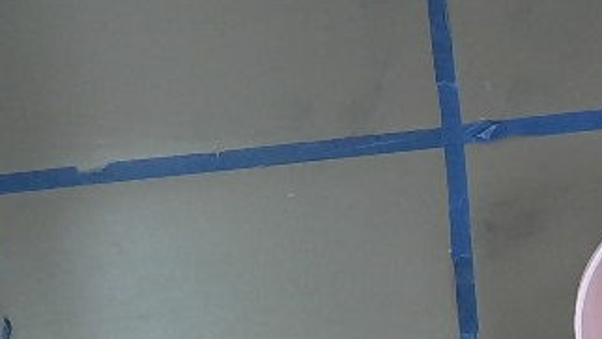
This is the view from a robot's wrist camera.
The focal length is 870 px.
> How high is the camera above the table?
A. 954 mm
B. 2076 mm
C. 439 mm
C
